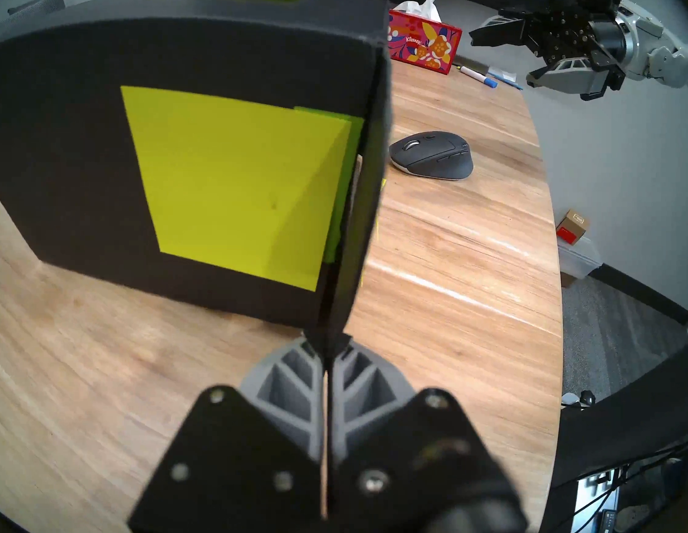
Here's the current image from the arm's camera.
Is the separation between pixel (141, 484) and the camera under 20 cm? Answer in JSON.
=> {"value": true}
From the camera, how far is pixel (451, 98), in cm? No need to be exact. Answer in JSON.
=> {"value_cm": 59}
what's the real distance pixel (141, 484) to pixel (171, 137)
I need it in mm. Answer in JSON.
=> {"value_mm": 153}
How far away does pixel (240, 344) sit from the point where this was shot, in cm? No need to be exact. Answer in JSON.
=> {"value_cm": 17}
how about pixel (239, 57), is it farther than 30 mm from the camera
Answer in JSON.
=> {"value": true}
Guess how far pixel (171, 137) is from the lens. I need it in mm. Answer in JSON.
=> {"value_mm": 97}
